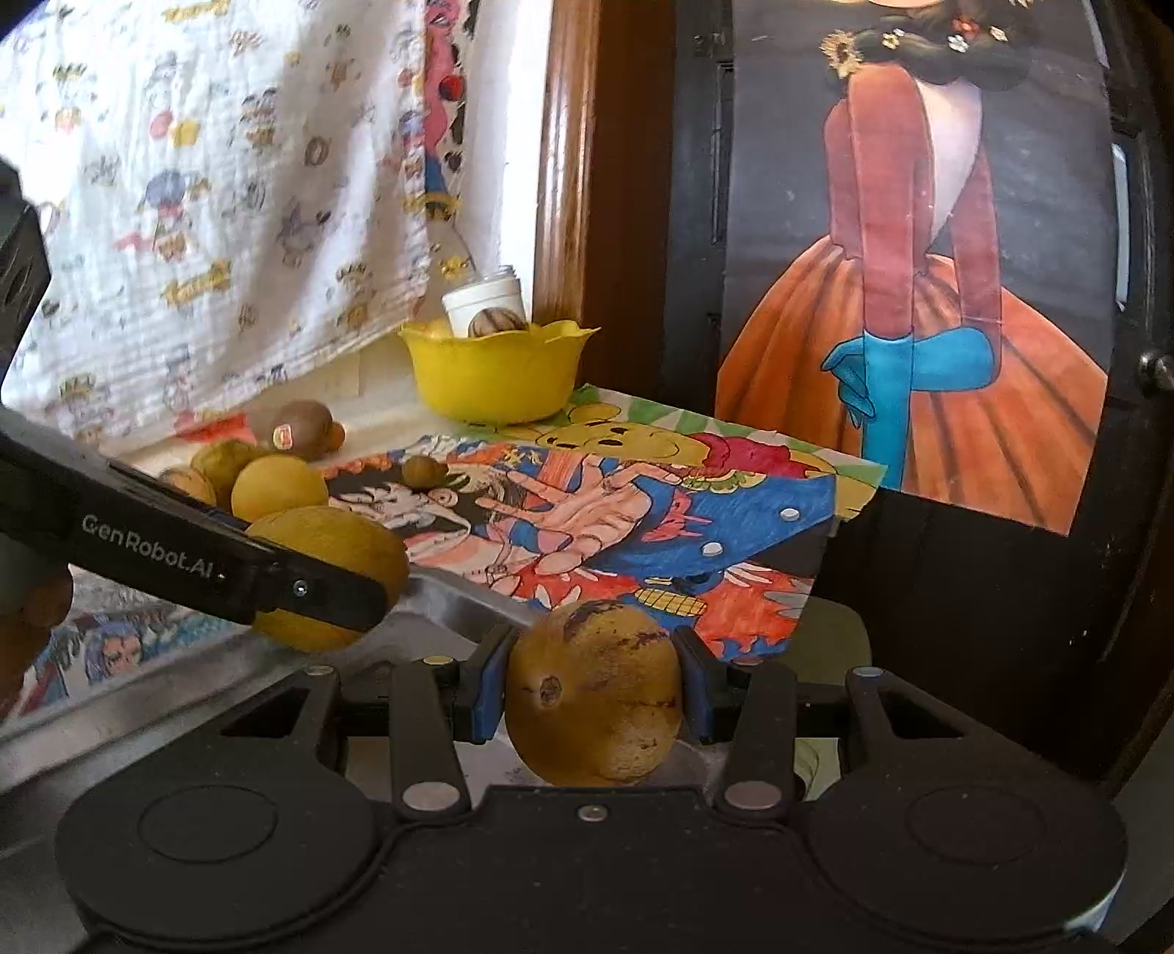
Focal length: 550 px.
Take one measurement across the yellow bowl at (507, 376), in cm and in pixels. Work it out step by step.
True span ≈ 16.5 cm
Edge pixels: (415, 374), (576, 372)
Span in pixels = √((576 - 415)² + (374 - 372)²) = 161 px
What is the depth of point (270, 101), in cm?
33.4
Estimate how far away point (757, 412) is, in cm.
79.0
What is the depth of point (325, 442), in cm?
43.3
